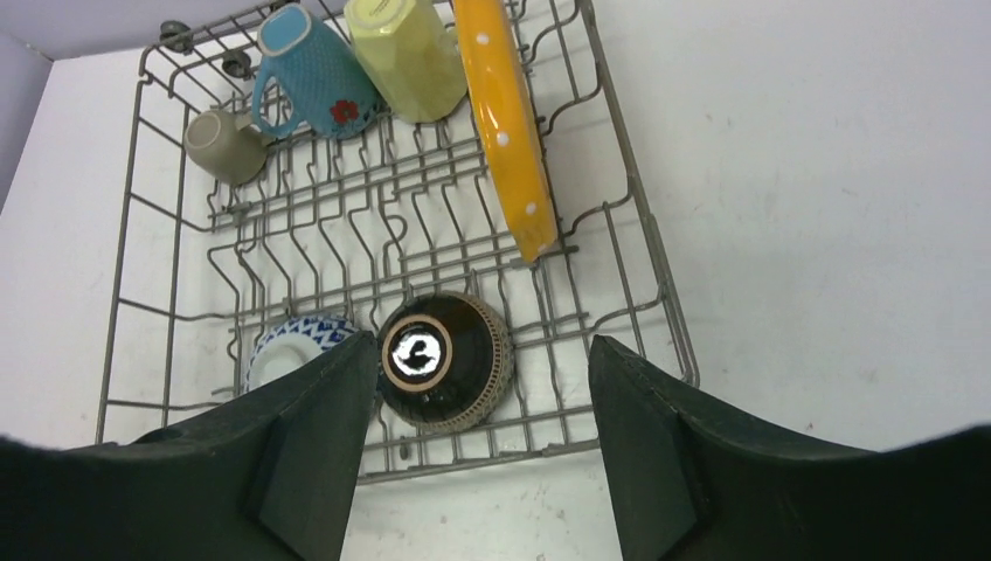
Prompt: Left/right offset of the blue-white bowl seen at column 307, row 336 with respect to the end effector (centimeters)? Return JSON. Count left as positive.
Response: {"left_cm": 14.2}

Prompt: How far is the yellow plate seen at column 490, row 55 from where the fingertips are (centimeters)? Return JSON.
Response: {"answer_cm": 18.5}

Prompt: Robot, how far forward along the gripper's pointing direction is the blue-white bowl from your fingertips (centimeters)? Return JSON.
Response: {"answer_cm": 14.1}

